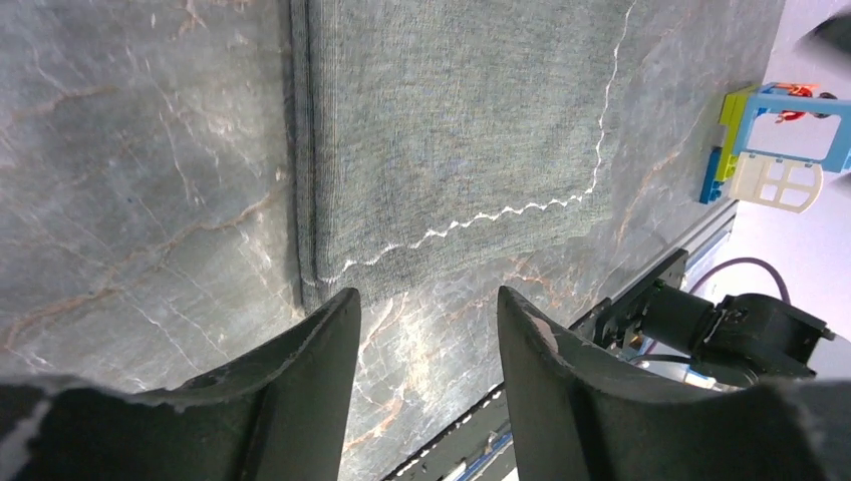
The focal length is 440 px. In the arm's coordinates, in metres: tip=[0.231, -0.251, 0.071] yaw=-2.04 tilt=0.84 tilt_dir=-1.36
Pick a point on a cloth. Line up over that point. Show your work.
Cloth: pixel (451, 90)
Spot straight below the gripper: (350, 252)
Offset right in the image ≈ 0.067 m
Offset up in the image ≈ 0.062 m
Image right, in the arm's axes = (cos(yaw), sin(yaw)) = (cos(-2.04), sin(-2.04)) = (-0.452, -0.892)
Image up, in the arm's axes = (-sin(yaw), cos(yaw)) = (0.892, -0.452)
Move = offset right × image right + offset up × image up = 0.067 × (-0.452, -0.892) + 0.062 × (0.892, -0.452) = (0.025, -0.088) m
New position = tip + move = (0.231, -0.251) + (0.025, -0.088) = (0.256, -0.339) m
Length of the move = √(0.025² + (-0.088)²) = 0.091 m
Lined up before moving (within 0.02 m)? 0.091 ≥ 0.02, so no
